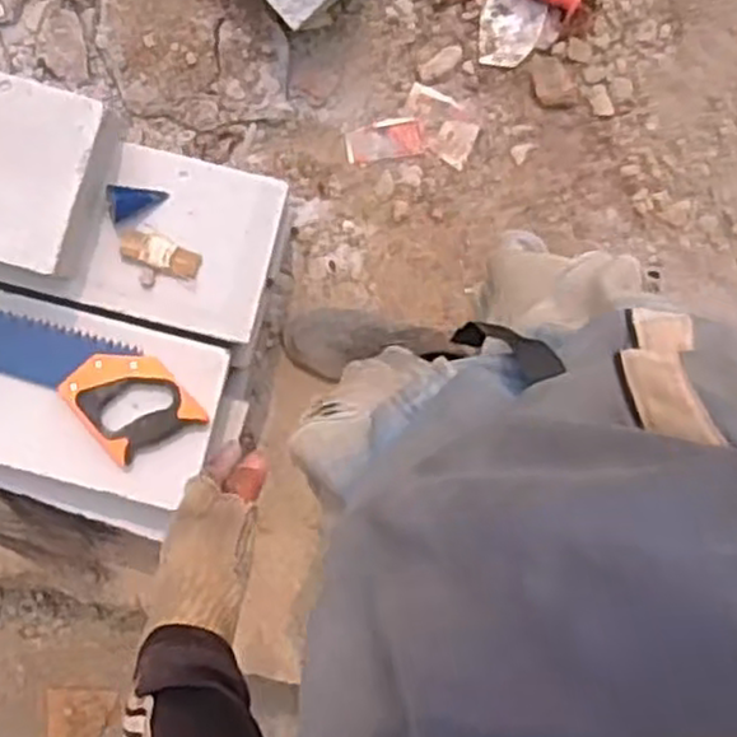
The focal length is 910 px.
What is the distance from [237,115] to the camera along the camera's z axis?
1287 mm

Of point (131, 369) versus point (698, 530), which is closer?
point (698, 530)

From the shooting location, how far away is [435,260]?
1.374 meters

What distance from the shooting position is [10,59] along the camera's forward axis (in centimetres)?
125.6

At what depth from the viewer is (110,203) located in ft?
3.335

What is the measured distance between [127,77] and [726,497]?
1.154m

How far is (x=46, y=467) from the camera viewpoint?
41.53 inches

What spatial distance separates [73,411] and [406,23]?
0.747 m

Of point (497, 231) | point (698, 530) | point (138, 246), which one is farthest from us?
point (497, 231)

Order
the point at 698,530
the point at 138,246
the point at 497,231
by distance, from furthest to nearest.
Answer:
the point at 497,231, the point at 138,246, the point at 698,530

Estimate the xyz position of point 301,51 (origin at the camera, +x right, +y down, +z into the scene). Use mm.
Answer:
(-103, -472, 1294)

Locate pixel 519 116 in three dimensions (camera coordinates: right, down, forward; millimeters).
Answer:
(214, -376, 1345)

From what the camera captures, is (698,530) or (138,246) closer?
(698,530)

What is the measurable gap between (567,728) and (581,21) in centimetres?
123.2

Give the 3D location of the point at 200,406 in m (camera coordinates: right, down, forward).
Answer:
(-0.201, 0.040, 1.050)

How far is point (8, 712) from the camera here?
5.544 feet

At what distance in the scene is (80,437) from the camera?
1.044 m

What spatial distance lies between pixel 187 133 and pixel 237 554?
33.79 inches

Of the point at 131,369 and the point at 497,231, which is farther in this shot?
the point at 497,231

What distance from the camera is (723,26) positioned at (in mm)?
1343

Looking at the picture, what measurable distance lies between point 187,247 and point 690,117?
0.773 metres

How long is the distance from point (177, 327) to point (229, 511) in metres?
0.468

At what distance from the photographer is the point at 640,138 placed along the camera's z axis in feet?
4.455
